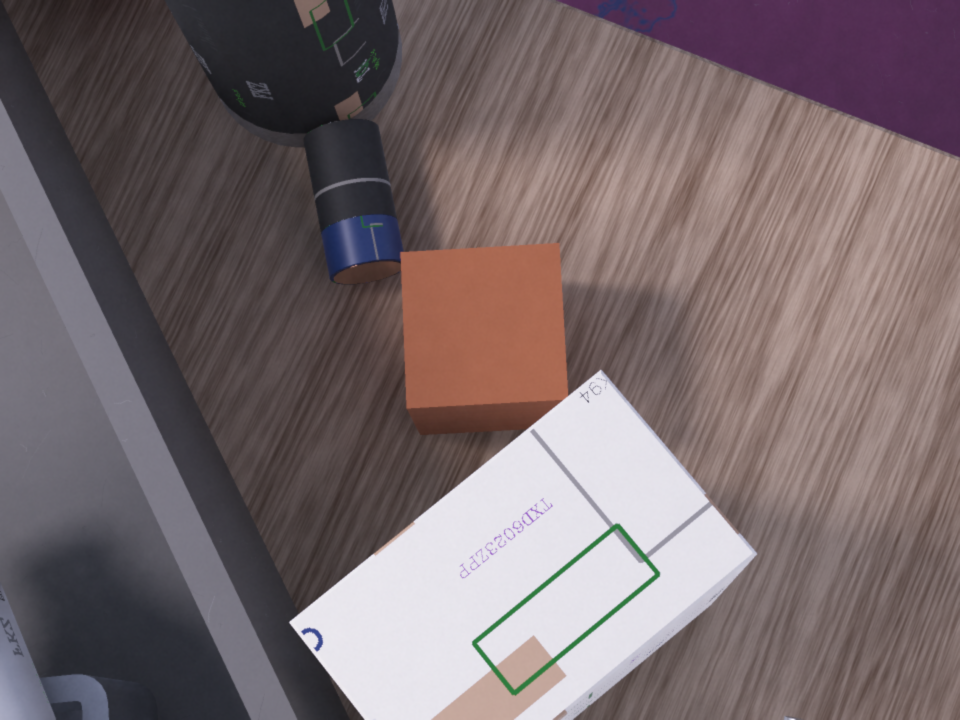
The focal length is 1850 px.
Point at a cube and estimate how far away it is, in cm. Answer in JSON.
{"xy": [483, 337], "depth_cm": 57.2}
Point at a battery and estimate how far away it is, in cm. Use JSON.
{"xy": [354, 201], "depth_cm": 60.8}
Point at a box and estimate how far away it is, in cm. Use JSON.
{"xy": [531, 576], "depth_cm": 44.3}
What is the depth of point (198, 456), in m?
0.556
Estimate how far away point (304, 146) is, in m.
0.624
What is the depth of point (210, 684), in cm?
60.1
